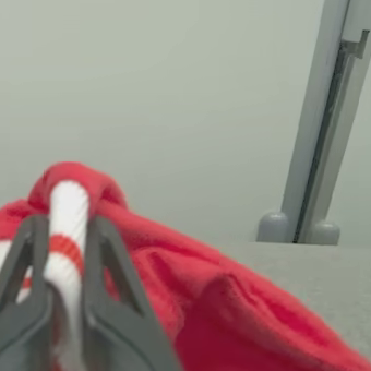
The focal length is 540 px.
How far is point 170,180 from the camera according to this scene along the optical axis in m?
0.788

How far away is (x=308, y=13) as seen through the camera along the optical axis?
708 mm

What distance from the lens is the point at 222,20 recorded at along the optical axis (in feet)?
2.294

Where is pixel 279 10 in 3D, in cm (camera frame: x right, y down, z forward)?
(11.2, -21.8, 70.2)

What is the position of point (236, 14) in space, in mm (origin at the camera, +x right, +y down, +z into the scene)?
(61, -214, 698)

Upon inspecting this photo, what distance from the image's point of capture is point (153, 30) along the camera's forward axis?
2.278 ft

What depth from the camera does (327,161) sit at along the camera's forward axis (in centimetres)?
79.0

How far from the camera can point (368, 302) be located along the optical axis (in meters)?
0.410

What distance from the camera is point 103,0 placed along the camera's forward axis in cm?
67.0

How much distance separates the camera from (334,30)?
2.366 feet

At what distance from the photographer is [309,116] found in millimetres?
769
